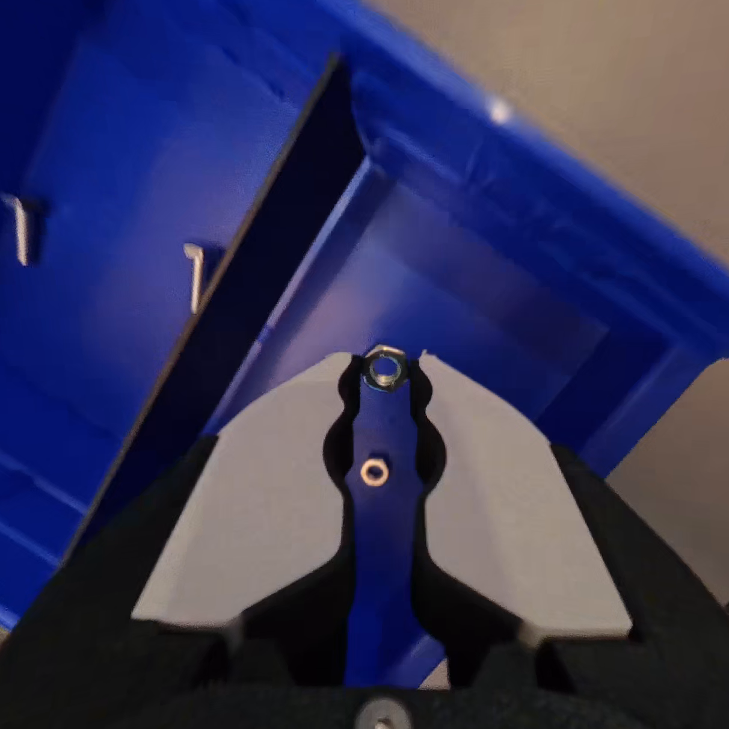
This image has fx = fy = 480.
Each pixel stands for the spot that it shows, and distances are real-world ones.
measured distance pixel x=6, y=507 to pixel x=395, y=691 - 20.5 centimetres
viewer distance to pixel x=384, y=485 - 24.3 centimetres
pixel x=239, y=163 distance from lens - 22.4 centimetres
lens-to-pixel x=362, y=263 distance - 22.4 centimetres
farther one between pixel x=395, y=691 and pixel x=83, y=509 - pixel x=83, y=509
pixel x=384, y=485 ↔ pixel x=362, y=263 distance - 11.0 centimetres
